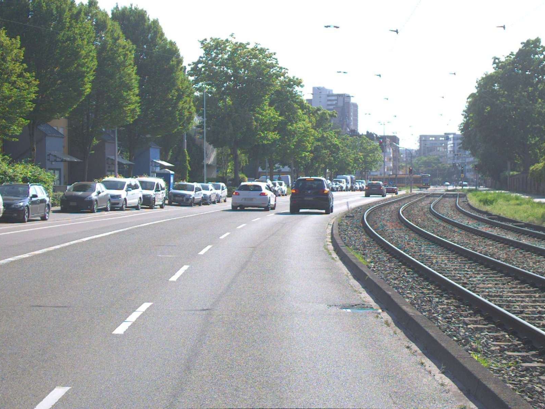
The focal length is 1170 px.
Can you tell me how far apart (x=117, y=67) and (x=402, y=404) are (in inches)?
2540

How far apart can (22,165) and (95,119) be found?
17951mm

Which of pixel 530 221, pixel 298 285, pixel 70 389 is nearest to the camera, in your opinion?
pixel 70 389

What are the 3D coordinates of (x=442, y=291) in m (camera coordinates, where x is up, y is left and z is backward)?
(-1.18, -2.33, -15.95)

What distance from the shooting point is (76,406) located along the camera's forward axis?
7765mm

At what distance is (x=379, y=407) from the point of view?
790cm

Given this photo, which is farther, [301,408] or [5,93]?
[5,93]

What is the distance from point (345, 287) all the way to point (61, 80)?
46.2 m

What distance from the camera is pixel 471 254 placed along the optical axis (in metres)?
24.3

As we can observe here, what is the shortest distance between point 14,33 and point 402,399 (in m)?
50.5

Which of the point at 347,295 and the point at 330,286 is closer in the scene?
the point at 347,295

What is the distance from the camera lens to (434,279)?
17828 millimetres

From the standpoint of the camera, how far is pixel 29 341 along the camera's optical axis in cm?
1079

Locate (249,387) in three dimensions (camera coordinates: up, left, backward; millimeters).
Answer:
(-1332, 166, -8557)

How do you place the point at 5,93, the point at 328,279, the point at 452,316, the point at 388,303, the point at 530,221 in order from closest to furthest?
the point at 452,316, the point at 388,303, the point at 328,279, the point at 530,221, the point at 5,93

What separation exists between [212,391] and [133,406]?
71cm

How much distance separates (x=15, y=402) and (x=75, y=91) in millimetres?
54688

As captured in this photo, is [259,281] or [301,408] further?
[259,281]

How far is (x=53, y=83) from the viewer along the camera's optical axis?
60596mm

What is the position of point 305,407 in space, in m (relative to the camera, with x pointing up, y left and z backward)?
(-1.34, -0.22, -7.80)

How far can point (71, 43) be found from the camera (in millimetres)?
64545

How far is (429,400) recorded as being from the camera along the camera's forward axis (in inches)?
322

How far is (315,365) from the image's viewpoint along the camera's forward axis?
955cm
